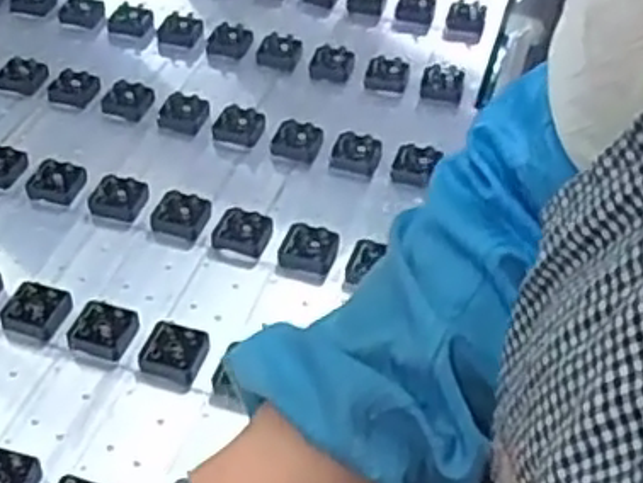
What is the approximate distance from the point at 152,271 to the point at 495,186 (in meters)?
0.332

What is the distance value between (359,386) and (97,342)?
275mm

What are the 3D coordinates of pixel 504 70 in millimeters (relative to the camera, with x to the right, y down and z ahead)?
(174, -163, 908)

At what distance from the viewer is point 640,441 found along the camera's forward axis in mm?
234

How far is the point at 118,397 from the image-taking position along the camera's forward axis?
0.571 m

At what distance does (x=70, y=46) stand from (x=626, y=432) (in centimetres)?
72.7

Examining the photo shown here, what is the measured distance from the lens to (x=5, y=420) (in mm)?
556

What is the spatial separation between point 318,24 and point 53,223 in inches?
13.90

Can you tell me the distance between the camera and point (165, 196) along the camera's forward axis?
2.272 feet

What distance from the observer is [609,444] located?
0.242m

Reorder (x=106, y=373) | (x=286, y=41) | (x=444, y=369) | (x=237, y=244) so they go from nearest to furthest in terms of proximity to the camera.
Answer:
(x=444, y=369) < (x=106, y=373) < (x=237, y=244) < (x=286, y=41)

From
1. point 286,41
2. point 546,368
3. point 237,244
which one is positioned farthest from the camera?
point 286,41

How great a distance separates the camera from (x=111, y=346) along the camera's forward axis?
592 mm

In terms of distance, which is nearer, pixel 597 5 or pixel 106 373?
pixel 597 5

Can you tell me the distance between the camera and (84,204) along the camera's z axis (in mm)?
693

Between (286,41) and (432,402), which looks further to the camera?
(286,41)

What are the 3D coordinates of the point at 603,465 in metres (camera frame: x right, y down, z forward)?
(0.071, 0.056, 0.242)

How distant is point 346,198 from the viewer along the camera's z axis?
2.371ft

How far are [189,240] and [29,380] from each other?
0.155 m

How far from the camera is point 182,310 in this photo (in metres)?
0.632

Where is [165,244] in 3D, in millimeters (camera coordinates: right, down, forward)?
(-111, 2, 674)

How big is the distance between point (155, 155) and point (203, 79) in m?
0.123

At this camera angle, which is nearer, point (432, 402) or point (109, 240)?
point (432, 402)
